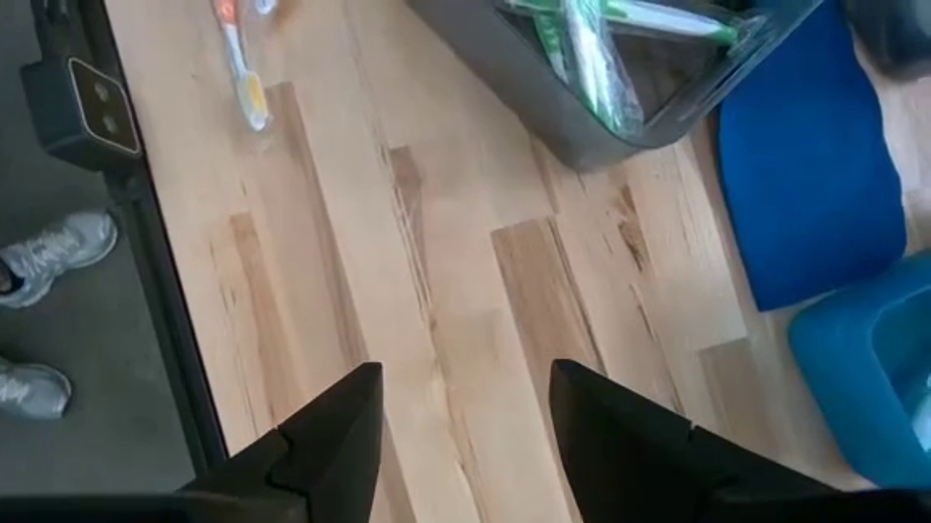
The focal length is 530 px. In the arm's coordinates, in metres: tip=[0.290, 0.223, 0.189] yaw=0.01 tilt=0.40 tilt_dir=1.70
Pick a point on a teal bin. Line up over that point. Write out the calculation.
Teal bin: pixel (860, 332)
Where the gripper would land: (460, 331)
Offset right in the image ~ 0.190 m
Offset up in the image ~ 0.003 m
Image right, in the arm's axes = (cos(yaw), sin(yaw)) = (cos(0.01), sin(0.01)) = (1.000, 0.010)
Image up, in the arm's axes = (-sin(yaw), cos(yaw)) = (-0.010, 1.000)
Move = offset right * image right + offset up * image up = 0.190 * (1.000, 0.010) + 0.003 * (-0.010, 1.000) = (0.190, 0.005) m
Target = tip + move = (0.290, 0.223) + (0.190, 0.005) = (0.480, 0.228) m
Length of the move = sqrt(0.190**2 + 0.005**2) = 0.190 m
Lined up before moving (within 0.02 m)? 0.190 >= 0.02, so no
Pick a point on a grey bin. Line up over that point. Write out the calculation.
Grey bin: pixel (685, 73)
Where the gripper would land: (460, 331)
Offset right in the image ~ 0.134 m
Offset up in the image ~ 0.154 m
Image right, in the arm's axes = (cos(yaw), sin(yaw)) = (cos(0.01), sin(0.01)) = (1.000, 0.010)
Image up, in the arm's axes = (-sin(yaw), cos(yaw)) = (-0.010, 1.000)
Move = offset right * image right + offset up * image up = 0.134 * (1.000, 0.010) + 0.154 * (-0.010, 1.000) = (0.132, 0.155) m
Target = tip + move = (0.290, 0.223) + (0.132, 0.155) = (0.422, 0.378) m
Length of the move = sqrt(0.132**2 + 0.155**2) = 0.204 m
Lined up before moving (within 0.02 m)? 0.204 >= 0.02, so no
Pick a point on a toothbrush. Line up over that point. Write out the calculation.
Toothbrush: pixel (248, 87)
Where the gripper would land: (460, 331)
Offset right in the image ~ -0.121 m
Offset up in the image ~ 0.139 m
Image right, in the arm's axes = (cos(yaw), sin(yaw)) = (cos(0.01), sin(0.01)) = (1.000, 0.010)
Image up, in the arm's axes = (-sin(yaw), cos(yaw)) = (-0.010, 1.000)
Move = offset right * image right + offset up * image up = -0.121 * (1.000, 0.010) + 0.139 * (-0.010, 1.000) = (-0.122, 0.138) m
Target = tip + move = (0.290, 0.223) + (-0.122, 0.138) = (0.168, 0.361) m
Length of the move = sqrt((-0.122)**2 + 0.138**2) = 0.184 m
Lined up before moving (within 0.02 m)? 0.184 >= 0.02, so no
